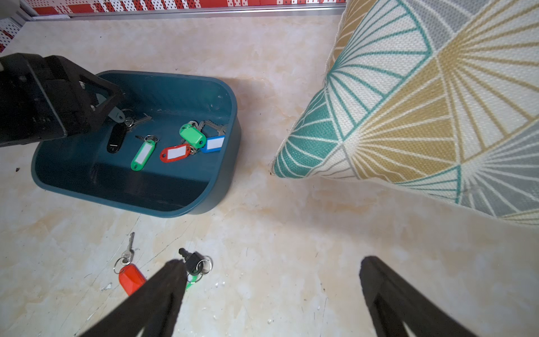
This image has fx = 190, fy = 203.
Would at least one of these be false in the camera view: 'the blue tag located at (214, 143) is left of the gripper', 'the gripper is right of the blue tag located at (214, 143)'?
no
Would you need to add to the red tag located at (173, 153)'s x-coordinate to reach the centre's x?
yes
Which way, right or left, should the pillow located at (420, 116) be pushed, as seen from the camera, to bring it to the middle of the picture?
left
